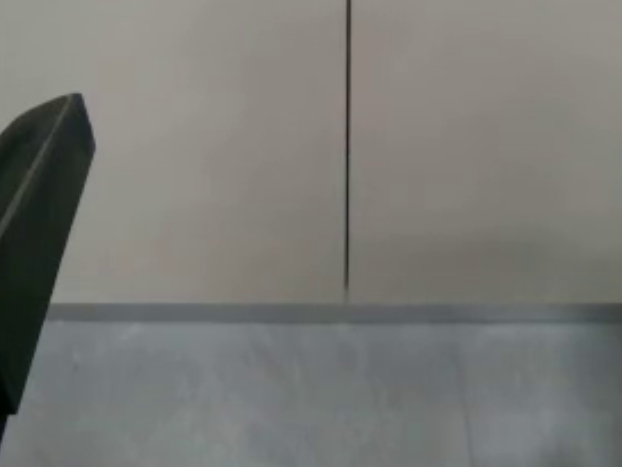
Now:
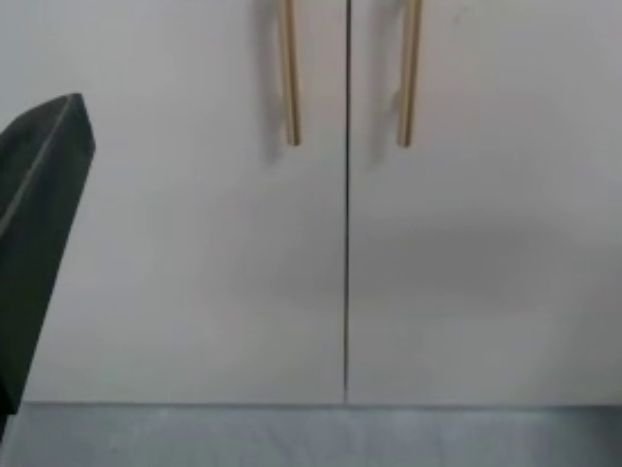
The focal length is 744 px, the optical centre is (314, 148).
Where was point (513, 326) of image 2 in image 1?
[549, 188]
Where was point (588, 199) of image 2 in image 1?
out of view
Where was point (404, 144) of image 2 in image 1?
out of view
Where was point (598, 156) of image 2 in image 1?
out of view
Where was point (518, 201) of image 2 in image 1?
out of view
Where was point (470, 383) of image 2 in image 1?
[493, 273]
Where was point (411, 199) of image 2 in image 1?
out of view
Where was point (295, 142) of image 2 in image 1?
out of view
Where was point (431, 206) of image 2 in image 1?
out of view
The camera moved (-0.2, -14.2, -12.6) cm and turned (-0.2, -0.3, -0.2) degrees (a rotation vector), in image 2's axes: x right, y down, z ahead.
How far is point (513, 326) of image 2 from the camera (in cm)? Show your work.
Same point in image 1: (549, 188)
Lens distortion: small
With the camera's turn undone = (549, 188) rotated by (0.2, 0.3, 0.2) degrees = (553, 186)
Parallax in y = 186 - 326 = -140 px
Pixels from centre = 186 - 148 = 38 px
Depth = (focal length · move down - pixels from centre · move ahead) / parallax = (744 · (-14.2) - 38 · (-12.6)) / (-140) = (-10564.8 - (-478.8)) / (-140) = -10086 / (-140) = 72.0 cm
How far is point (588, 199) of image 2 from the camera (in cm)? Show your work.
Same point in image 1: out of view, so can't triangulate
Estimated depth ≈ 58.2 cm
